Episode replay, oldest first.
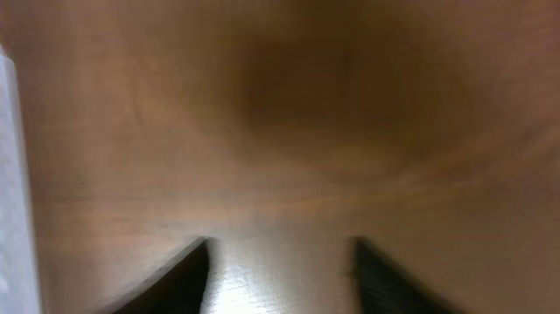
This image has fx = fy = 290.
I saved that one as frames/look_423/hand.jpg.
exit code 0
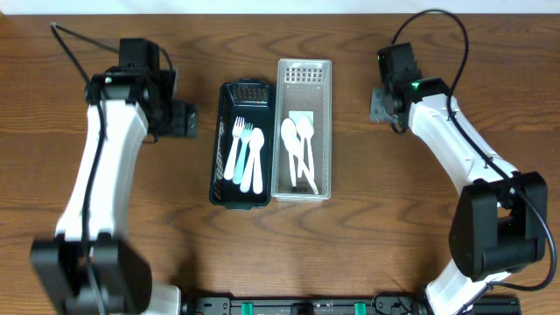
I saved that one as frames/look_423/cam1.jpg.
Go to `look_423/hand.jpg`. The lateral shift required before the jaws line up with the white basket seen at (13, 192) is 16.3 centimetres to the left.
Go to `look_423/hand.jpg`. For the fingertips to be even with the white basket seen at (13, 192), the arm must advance 7.5 centimetres.
